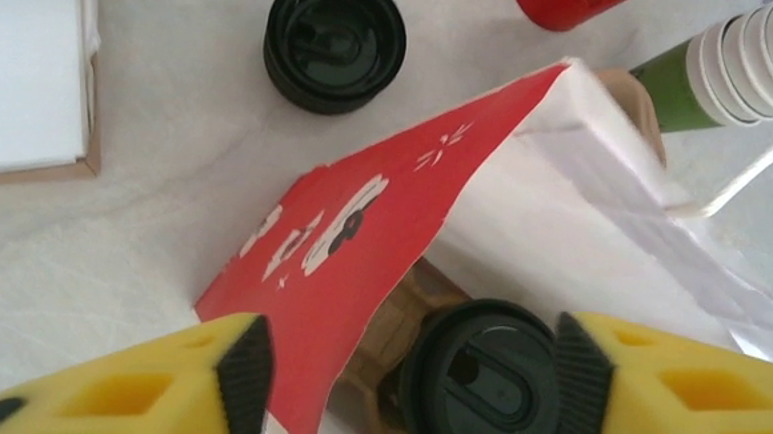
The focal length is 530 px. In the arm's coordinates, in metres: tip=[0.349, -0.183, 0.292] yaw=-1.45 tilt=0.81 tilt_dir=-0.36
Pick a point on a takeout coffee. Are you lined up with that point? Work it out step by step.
Takeout coffee: pixel (491, 382)
Spot straight below the gripper: (222, 291)
Offset right in the picture ≈ 0.108 m
Offset up in the picture ≈ -0.039 m
Picture right, in the arm's axes = (cos(yaw), sin(yaw)) = (cos(-1.45), sin(-1.45)) = (0.121, -0.993)
Picture up, in the arm's axes = (-sin(yaw), cos(yaw)) = (0.993, 0.121)
Move = offset right × picture right + offset up × picture up = 0.108 × (0.121, -0.993) + (-0.039) × (0.993, 0.121) = (-0.026, -0.112) m
Goal = tip + move = (0.349, -0.183) + (-0.026, -0.112) = (0.323, -0.295) m
Length of the move = √((-0.026)² + (-0.112)²) = 0.115 m
Lined up (within 0.02 m)? 0.115 ≥ 0.02, so no
